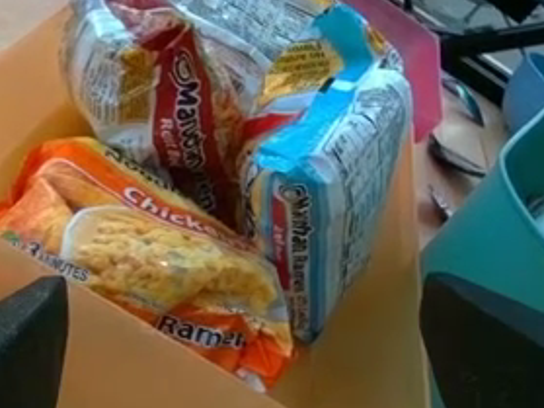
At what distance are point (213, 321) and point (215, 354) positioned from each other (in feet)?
0.041

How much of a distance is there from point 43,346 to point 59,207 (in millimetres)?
123

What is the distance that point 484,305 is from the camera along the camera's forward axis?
9.5cm

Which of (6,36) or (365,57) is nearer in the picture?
(365,57)

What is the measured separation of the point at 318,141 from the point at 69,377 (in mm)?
113

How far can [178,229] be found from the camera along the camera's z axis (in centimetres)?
22.6

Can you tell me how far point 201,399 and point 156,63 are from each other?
124mm

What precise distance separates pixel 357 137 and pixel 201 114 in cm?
6.5

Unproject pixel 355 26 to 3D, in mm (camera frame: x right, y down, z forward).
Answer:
(33, -73, 263)

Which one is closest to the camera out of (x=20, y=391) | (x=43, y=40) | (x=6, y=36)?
(x=20, y=391)

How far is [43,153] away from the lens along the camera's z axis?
0.231m

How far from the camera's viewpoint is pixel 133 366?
184 millimetres

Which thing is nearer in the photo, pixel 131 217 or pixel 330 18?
pixel 131 217

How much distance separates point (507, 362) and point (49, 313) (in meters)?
0.064

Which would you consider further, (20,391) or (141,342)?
(141,342)

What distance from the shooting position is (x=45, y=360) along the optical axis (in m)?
0.090

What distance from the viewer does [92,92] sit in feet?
0.806

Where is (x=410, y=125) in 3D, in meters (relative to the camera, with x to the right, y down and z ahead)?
(0.053, -0.031, 0.257)

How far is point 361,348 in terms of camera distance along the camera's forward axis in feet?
0.871

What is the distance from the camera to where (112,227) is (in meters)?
0.209

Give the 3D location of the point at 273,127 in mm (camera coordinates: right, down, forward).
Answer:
(0, -31, 257)

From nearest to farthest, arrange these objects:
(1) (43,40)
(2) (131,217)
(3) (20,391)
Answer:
(3) (20,391), (2) (131,217), (1) (43,40)

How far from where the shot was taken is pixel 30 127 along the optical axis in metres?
0.247
